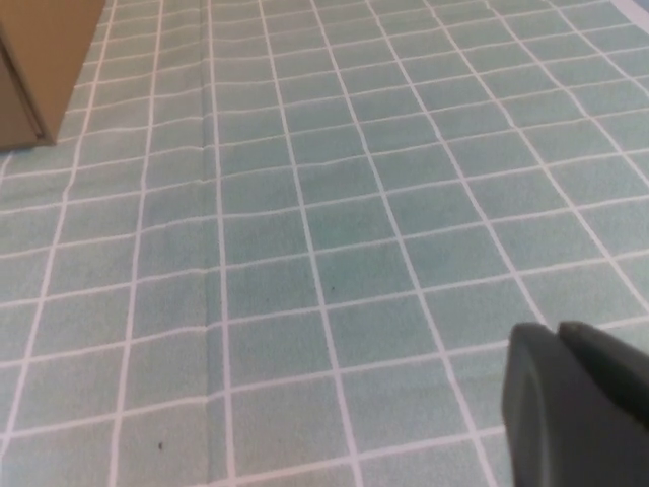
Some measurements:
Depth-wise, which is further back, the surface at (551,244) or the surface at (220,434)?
The surface at (551,244).

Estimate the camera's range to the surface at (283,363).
27.6 cm.

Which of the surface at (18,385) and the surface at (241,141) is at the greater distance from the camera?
The surface at (241,141).

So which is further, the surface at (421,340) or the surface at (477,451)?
The surface at (421,340).

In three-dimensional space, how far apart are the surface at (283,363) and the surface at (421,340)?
6.4 cm.

